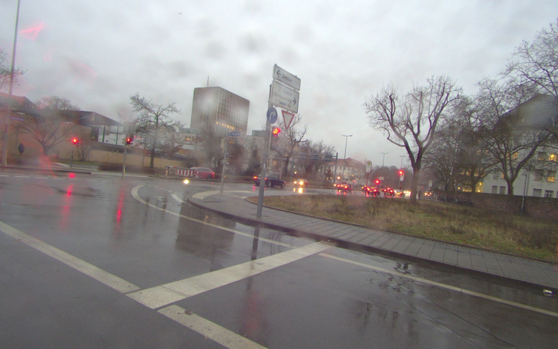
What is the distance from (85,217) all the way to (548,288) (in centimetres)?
1053

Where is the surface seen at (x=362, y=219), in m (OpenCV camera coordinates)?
(3.39, 1.75, 12.53)

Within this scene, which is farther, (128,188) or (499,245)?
(128,188)

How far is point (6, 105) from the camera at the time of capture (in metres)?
10.3

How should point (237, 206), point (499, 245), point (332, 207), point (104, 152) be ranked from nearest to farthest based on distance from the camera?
1. point (499, 245)
2. point (237, 206)
3. point (332, 207)
4. point (104, 152)

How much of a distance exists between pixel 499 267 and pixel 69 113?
4434 cm

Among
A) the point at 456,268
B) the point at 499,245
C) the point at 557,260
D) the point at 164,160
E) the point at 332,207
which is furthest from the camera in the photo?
the point at 164,160

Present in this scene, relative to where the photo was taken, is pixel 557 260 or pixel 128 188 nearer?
pixel 557 260

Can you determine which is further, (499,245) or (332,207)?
(332,207)

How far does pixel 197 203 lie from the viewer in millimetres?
12983

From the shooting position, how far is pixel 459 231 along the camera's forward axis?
1120 centimetres

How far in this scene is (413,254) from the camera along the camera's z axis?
25.9 feet

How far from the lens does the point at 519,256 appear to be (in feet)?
29.2

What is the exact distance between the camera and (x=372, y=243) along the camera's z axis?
8527 mm

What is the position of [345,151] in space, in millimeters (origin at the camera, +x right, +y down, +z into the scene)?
(15716, -5172, 73284)

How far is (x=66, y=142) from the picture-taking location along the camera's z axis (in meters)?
50.0

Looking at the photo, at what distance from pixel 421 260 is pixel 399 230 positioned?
3241 millimetres

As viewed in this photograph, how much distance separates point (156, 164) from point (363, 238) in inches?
2522

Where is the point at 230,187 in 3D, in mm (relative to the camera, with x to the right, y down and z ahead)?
(-3867, 977, 24241)

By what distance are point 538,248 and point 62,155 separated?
194 ft

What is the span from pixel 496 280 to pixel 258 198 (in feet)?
36.1

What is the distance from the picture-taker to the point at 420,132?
2577 cm

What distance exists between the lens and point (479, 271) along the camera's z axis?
22.7 feet
